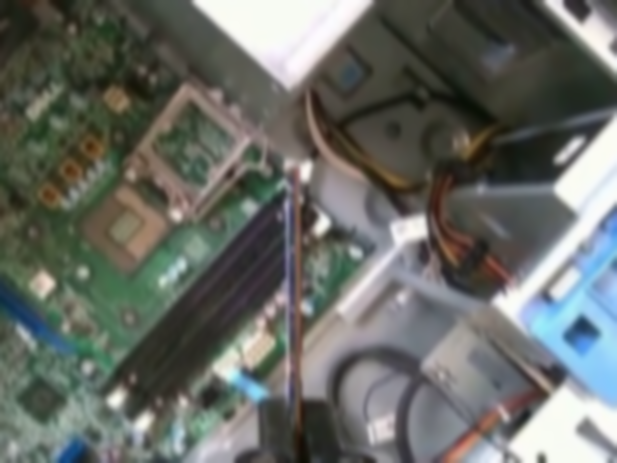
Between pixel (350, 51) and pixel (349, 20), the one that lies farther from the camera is pixel (350, 51).
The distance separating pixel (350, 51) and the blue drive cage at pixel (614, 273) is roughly 20.5 cm.
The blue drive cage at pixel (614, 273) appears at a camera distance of 21.9 cm.
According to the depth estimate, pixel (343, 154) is 35.3 cm from the camera.
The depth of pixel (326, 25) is 20.8 cm.
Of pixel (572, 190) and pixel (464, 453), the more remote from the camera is pixel (464, 453).
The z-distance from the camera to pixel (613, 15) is 21.0 cm.
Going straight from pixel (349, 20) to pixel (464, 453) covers 23.3 cm.
